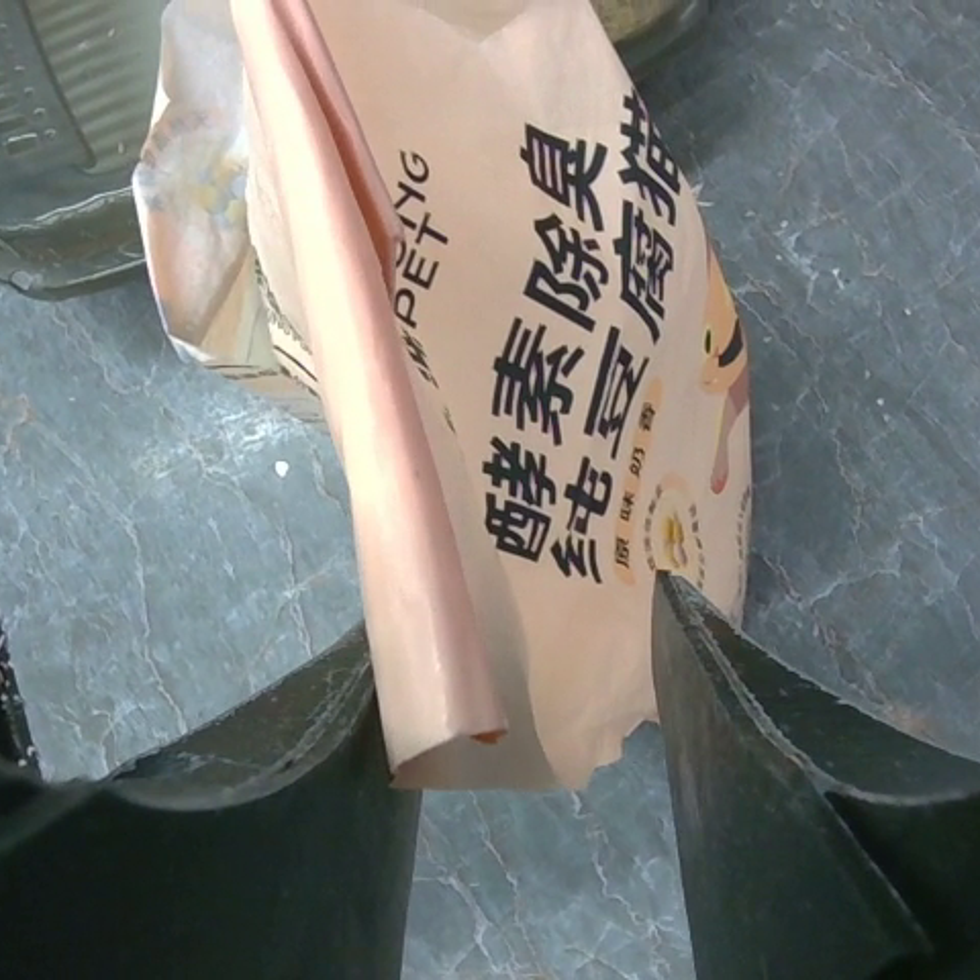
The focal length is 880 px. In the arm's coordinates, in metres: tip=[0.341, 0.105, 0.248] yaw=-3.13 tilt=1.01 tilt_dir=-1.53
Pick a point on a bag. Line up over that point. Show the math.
Bag: pixel (429, 256)
Where the gripper would land: (580, 600)
Gap right in the image ≈ -0.015 m
Gap up in the image ≈ 0.051 m
Image right, in the arm's axes = (cos(yaw), sin(yaw)) = (cos(-3.13), sin(-3.13)) = (-1.000, -0.012)
Image up, in the arm's axes = (-sin(yaw), cos(yaw)) = (0.012, -1.000)
Move = gap right · image right + gap up · image up = -0.015 · (-1.000, -0.012) + 0.051 · (0.012, -1.000) = (0.016, -0.051) m
Goal = tip + move = (0.341, 0.105) + (0.016, -0.051) = (0.357, 0.054) m
Distance to move = √(0.016² + (-0.051)²) = 0.053 m
Lined up to begin with (within 0.02 m)? 0.053 ≥ 0.02, so no
